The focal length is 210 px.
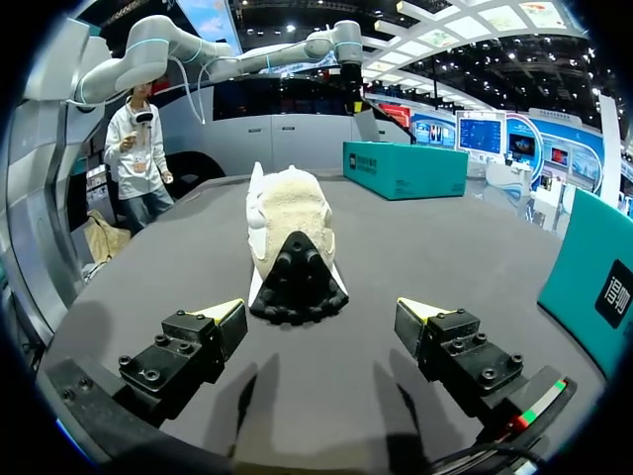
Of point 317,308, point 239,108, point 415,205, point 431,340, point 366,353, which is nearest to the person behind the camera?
point 431,340

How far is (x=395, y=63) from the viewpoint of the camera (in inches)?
166.91

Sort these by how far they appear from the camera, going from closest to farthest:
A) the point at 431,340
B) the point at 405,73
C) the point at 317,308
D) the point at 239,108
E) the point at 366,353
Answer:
1. the point at 431,340
2. the point at 366,353
3. the point at 317,308
4. the point at 239,108
5. the point at 405,73

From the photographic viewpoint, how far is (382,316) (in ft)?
0.561

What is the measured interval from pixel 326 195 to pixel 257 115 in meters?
2.310

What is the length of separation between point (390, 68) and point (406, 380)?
658.7 cm

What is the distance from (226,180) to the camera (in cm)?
87.4

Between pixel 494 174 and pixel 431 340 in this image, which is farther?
pixel 494 174

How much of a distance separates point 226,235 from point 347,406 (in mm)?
315

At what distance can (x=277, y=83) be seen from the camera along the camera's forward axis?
2.206 meters

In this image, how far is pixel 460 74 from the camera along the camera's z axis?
388.9 cm

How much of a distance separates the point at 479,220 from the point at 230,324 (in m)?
0.491

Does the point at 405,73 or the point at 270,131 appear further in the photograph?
the point at 405,73

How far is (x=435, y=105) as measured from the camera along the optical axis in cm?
509.2

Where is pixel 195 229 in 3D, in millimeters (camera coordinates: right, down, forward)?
(-248, 2, 362)

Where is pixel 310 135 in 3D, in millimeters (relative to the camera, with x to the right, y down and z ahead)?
(-141, -1176, 2480)

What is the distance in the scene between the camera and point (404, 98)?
509.1 centimetres

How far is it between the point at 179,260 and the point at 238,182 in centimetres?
60.0

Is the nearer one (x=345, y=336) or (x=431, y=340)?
(x=431, y=340)

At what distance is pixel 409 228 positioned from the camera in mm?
347

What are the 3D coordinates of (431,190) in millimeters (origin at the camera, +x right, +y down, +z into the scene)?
(306, -104, 518)

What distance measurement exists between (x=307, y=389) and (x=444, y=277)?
0.193 m

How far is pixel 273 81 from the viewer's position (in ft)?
7.170
